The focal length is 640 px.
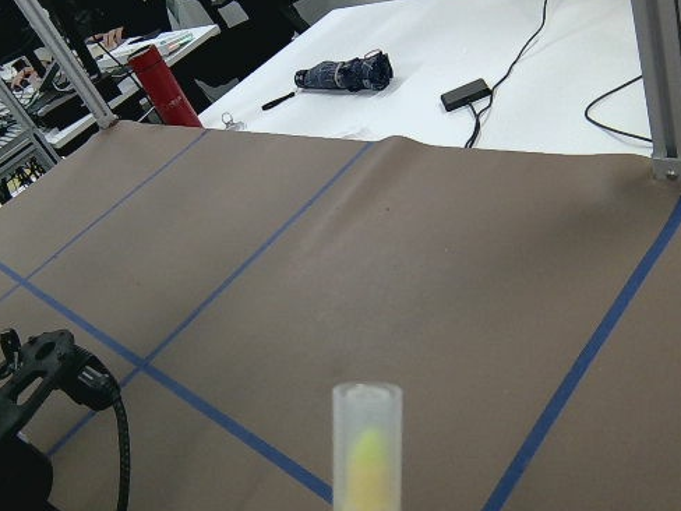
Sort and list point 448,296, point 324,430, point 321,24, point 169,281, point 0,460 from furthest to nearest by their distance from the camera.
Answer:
1. point 321,24
2. point 169,281
3. point 448,296
4. point 324,430
5. point 0,460

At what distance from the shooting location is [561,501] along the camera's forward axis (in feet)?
1.286

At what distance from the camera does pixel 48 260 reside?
0.979m

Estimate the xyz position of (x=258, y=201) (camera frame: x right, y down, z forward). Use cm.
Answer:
(-10.7, -7.1, 84.2)

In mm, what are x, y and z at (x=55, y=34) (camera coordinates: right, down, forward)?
(-570, -443, 1259)

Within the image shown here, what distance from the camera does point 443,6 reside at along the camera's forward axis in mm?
1419

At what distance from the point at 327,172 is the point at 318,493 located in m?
0.457

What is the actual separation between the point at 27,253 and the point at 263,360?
24.75 inches

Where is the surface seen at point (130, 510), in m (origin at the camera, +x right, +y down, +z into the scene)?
(-0.173, 0.209, 0.523)

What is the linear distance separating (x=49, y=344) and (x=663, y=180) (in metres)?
0.497

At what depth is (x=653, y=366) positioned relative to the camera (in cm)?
43.6

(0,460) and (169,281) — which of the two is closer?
(0,460)

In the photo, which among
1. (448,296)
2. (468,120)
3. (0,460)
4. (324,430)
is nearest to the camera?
(0,460)

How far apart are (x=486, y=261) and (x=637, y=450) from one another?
0.715 ft

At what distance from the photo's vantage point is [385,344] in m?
0.551

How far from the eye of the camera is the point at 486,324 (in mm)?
522

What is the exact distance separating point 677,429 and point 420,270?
0.261 m

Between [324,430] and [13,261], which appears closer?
[324,430]

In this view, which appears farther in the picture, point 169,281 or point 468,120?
point 468,120

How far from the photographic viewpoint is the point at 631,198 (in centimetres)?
56.3

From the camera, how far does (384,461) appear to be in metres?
0.152

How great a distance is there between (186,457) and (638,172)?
0.466 m

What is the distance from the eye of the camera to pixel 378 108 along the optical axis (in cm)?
115.8
